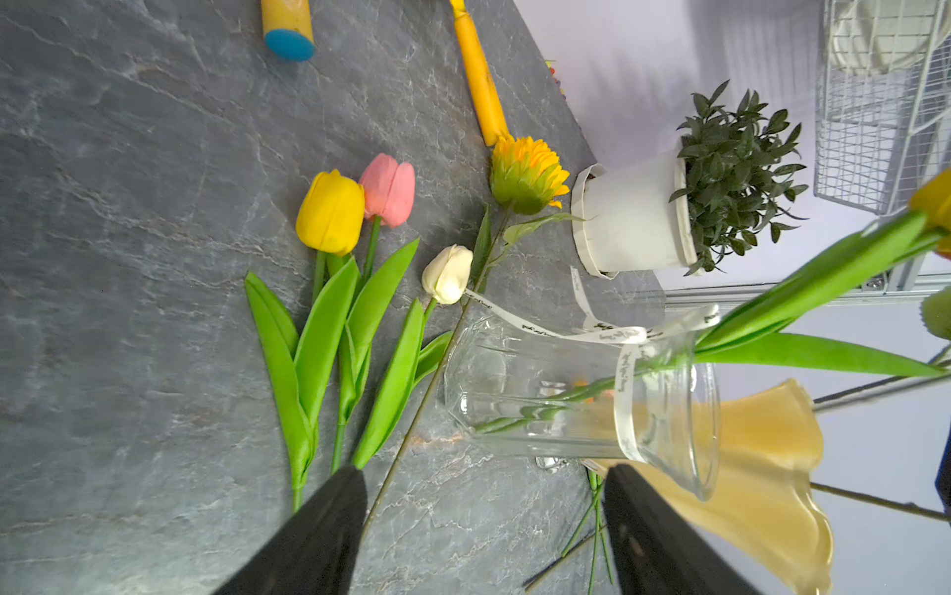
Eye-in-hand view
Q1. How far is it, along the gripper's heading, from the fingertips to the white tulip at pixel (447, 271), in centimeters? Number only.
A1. 16.8

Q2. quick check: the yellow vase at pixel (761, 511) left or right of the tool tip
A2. right

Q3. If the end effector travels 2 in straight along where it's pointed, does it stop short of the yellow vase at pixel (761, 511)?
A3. Yes

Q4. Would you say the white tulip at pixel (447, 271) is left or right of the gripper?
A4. left

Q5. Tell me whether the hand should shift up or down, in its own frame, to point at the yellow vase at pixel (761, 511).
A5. down

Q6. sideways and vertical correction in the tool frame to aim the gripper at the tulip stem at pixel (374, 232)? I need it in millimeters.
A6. left 70, then up 21

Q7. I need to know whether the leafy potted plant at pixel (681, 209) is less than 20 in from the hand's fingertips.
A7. Yes

